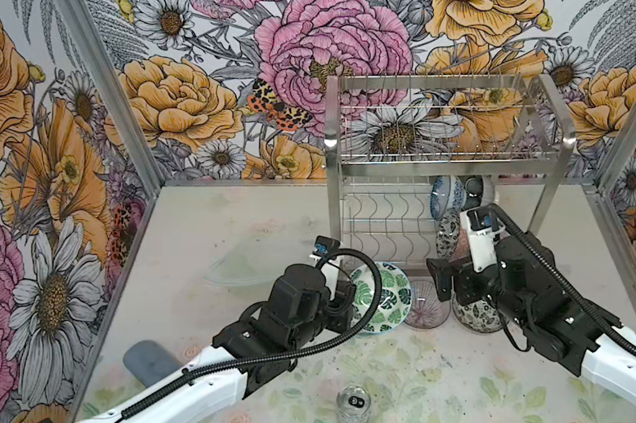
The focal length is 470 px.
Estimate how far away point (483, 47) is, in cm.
99.0
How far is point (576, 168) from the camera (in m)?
1.26
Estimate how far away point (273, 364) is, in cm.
57.9
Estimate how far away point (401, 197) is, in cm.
114.9
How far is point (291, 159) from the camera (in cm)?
121.3
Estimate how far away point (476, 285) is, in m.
0.69
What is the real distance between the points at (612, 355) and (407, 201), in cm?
67.6
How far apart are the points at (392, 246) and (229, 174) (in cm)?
50.0
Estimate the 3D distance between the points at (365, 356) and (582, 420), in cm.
41.2
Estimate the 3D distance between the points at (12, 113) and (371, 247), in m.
0.69
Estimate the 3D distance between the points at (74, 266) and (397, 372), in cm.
66.1
